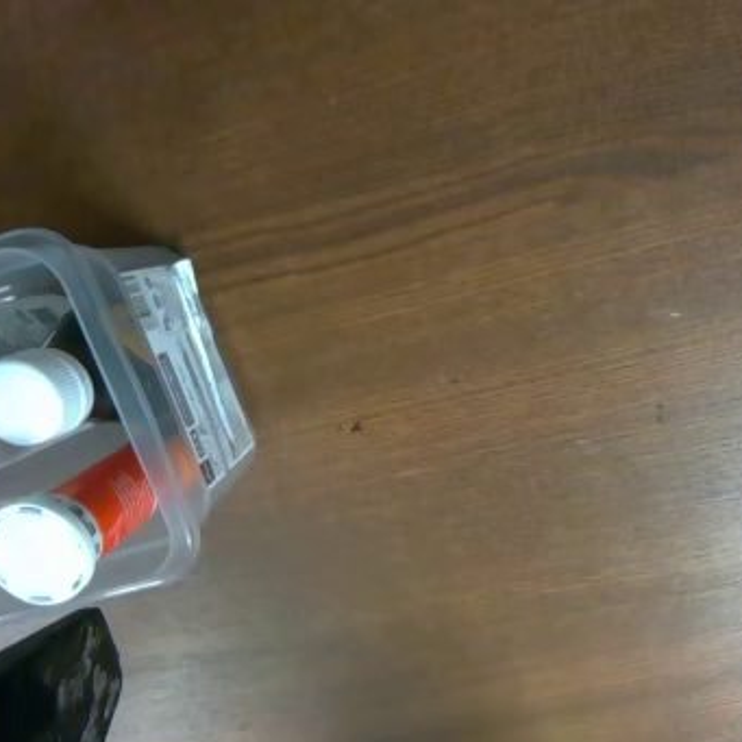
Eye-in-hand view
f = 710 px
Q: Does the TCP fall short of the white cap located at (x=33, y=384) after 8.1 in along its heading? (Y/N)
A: N.
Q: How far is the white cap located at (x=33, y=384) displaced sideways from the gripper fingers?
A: 5.3 in to the left.
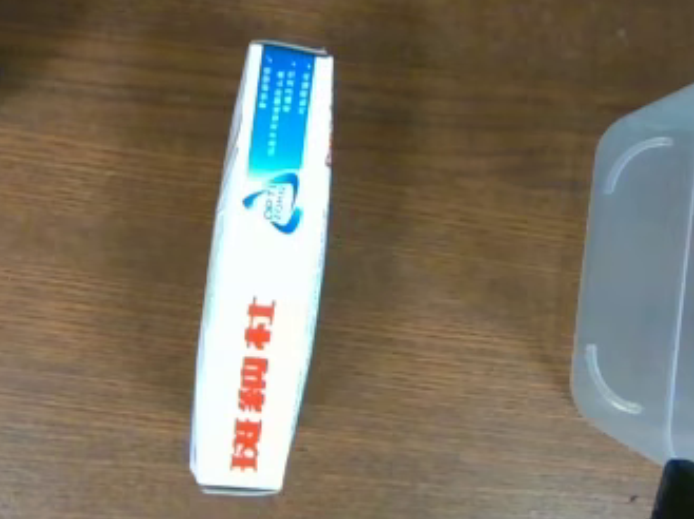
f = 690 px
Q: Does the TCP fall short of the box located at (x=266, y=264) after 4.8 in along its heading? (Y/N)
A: N.
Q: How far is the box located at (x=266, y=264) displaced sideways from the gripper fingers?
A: 0.6 in to the left.
